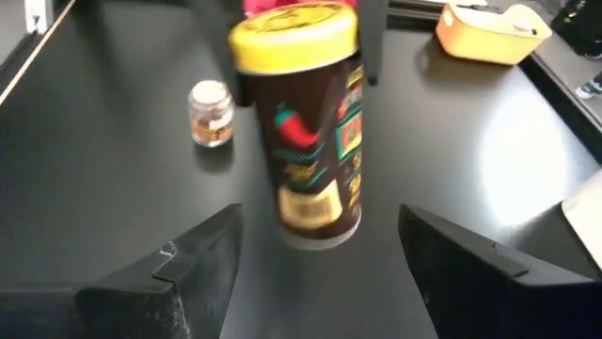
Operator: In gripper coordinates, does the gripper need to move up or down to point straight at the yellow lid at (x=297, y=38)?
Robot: up
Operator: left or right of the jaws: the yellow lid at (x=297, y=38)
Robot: left
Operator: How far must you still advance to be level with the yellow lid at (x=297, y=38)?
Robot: about 1.0 centimetres
